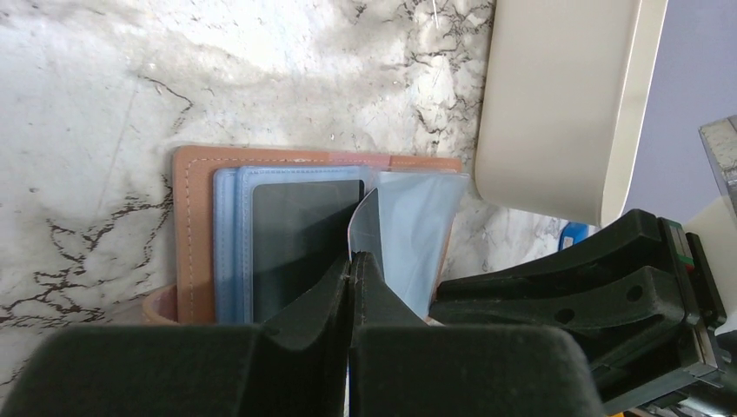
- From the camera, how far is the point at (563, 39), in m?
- The camera is 0.207 meters from the point at (563, 39).
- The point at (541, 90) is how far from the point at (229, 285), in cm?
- Straight line: 19.6 centimeters.
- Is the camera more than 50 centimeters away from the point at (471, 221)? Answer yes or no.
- No.
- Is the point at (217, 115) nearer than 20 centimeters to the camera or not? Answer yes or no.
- Yes.
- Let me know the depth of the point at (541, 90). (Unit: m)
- Approximately 0.216 meters.
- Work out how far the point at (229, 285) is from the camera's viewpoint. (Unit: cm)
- It's roughly 12.5 centimeters from the lens.
